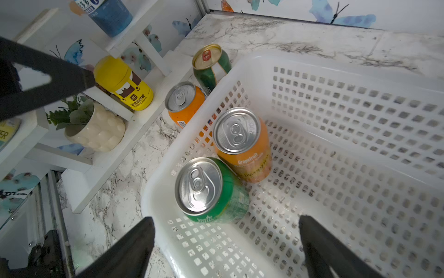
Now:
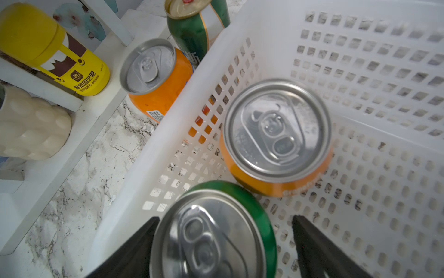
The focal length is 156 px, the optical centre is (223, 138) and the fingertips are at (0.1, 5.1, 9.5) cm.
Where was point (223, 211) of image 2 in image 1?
[208, 167]
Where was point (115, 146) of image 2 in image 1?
[152, 146]
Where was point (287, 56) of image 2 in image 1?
[266, 90]
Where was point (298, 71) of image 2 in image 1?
[276, 100]
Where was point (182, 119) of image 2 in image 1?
[196, 126]
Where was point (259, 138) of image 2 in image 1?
[228, 135]
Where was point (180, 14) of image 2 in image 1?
[201, 67]
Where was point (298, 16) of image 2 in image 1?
[269, 69]
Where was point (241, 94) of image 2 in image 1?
[223, 114]
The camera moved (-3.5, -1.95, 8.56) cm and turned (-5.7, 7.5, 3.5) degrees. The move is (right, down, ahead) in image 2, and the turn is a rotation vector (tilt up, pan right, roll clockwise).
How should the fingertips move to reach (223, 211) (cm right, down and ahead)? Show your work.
Same point in image 1: (208, 167)
Lens distortion: small
Corrected for the turn = (208, 167) rotated by (5.7, -7.5, -3.5) degrees = (189, 153)
Parallax in y = 153 - 211 = -58 px
Pixels from centre = 153 - 138 = 15 px
Depth = (focal length * move down - pixels from centre * move ahead) / parallax = (156 * (-1.95) - 15 * 8.56) / (-58) = (-304.2 - 128.4) / (-58) = -432.6 / (-58) = 7.5 cm
Right of the camera ≈ 0.0 cm
Down from the camera ≈ 3.2 cm
From the fingertips = (right, down, depth) - fingertips = (0.0, 3.2, 7.5) - (0.1, 5.1, 9.5) = (-0.1, -1.9, -2.0) cm
If I closed now, would that point be between the fingertips? no
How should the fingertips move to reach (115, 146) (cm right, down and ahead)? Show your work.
Same point in image 1: (152, 146)
Lens distortion: small
Corrected for the turn = (152, 146) rotated by (5.7, -7.5, -3.5) degrees = (126, 136)
Parallax in x = 126 - 115 = 11 px
Pixels from centre = 126 - 223 = -97 px
Depth = (focal length * move right - pixels from centre * move ahead) / parallax = (156 * (-3.5) - (-97) * 8.56) / 11 = (-546 - (-830.32)) / 11 = 284.32 / 11 = 25.8 cm
Right of the camera = (x - centre x) * depth / focal length = (115 - 223) * 25.8 / 156 = -17.9 cm
Down from the camera = (y - centre y) * depth / focal length = (146 - 138) * 25.8 / 156 = 1.3 cm
From the fingertips = (right, down, depth) - fingertips = (-17.9, 1.3, 25.8) - (0.1, 5.1, 9.5) = (-18.0, -3.8, 16.3) cm
If I closed now, would that point be between the fingertips? no
